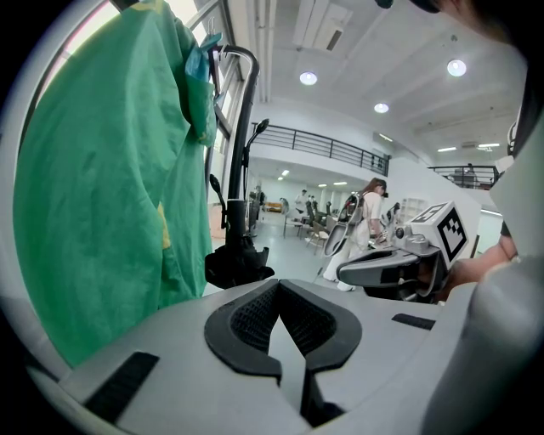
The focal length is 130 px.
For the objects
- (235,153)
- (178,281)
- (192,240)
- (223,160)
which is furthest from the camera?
(223,160)

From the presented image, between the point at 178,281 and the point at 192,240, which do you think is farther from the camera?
the point at 192,240

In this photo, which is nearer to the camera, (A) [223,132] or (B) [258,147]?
(A) [223,132]

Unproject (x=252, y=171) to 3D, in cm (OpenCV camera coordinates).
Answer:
(-87.1, -185.2, 495.9)

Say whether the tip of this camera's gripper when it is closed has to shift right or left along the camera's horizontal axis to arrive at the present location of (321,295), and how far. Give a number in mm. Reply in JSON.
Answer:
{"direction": "right", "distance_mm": 23}

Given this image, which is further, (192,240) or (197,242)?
(197,242)

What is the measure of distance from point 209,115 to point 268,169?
5007 millimetres

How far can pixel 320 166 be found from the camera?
4.64 metres

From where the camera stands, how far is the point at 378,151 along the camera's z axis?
4584 mm

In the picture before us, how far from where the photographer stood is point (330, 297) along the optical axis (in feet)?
0.23

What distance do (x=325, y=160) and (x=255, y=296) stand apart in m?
5.44

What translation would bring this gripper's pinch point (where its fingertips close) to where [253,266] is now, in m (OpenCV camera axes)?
(-0.045, 0.036, 0.111)

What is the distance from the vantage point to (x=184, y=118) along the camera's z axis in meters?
0.12

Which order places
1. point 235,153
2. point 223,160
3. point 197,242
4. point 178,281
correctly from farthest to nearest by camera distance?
point 223,160 > point 197,242 > point 235,153 > point 178,281

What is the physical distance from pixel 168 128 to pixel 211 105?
0.585 ft

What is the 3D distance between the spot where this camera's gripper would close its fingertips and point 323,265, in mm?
2493

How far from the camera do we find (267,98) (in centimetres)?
389.7

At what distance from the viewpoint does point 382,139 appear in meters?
4.40

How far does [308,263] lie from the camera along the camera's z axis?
227.9cm

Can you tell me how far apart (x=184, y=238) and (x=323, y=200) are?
535.1cm

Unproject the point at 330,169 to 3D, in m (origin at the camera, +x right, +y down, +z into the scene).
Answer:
(2.193, -1.882, 4.664)

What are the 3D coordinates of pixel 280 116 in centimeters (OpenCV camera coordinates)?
(24.2, -383.5, 416.8)

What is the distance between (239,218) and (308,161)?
503.0 cm

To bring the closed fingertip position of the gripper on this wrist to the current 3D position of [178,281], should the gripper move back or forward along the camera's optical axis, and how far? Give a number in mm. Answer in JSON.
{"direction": "forward", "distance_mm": 58}

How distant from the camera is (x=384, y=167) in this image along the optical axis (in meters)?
4.71

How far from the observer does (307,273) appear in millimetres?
1950

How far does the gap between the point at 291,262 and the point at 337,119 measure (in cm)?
563.9
